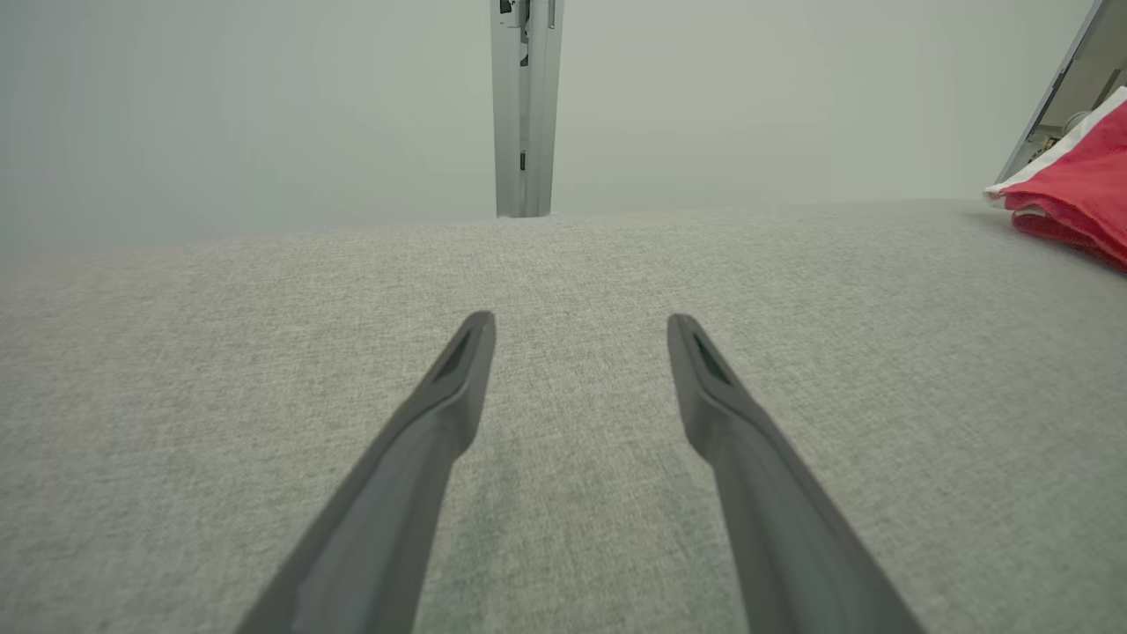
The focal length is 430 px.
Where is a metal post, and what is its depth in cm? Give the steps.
Position in the image: (526, 106)
Edge pixels: (493, 109), (556, 109)
Span in the image = 556 - 493 = 63 px
Actual span: about 7.8 cm
Depth = focal length * actual span / span in the image = 430 * 7.8 / 63 = 53.2 cm
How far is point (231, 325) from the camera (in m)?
0.16
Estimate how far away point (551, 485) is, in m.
0.12
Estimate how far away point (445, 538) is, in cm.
10.3
